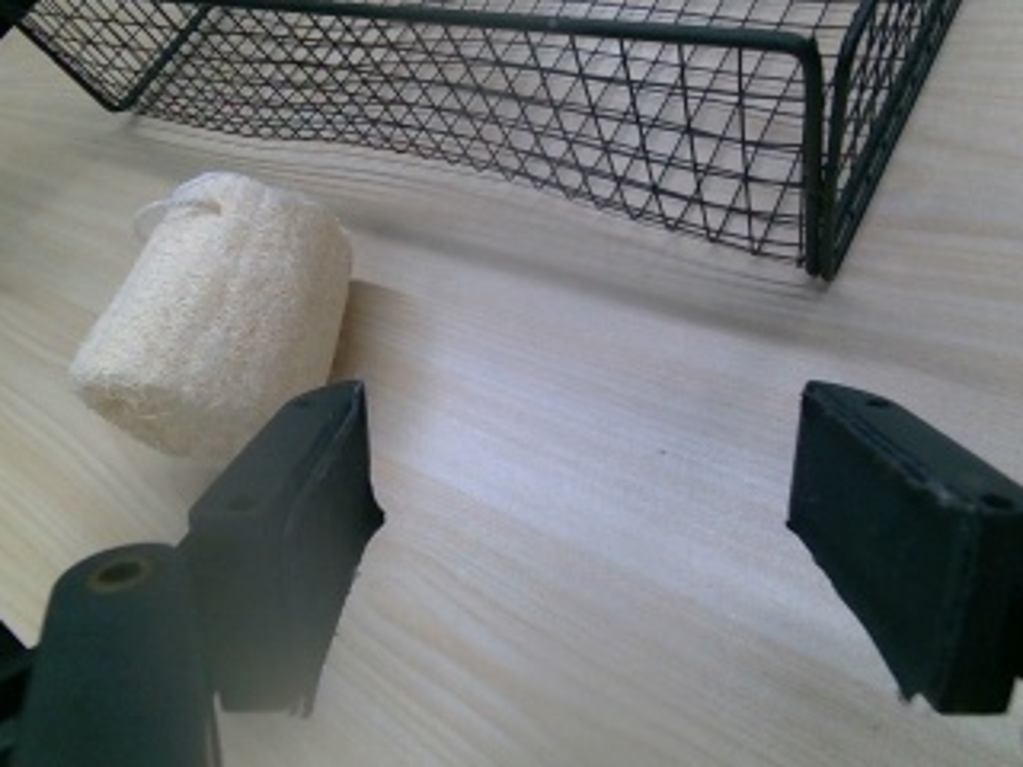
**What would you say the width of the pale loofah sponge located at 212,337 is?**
Approx. 6.0 centimetres

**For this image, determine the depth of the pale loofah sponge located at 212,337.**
Approx. 18.2 centimetres

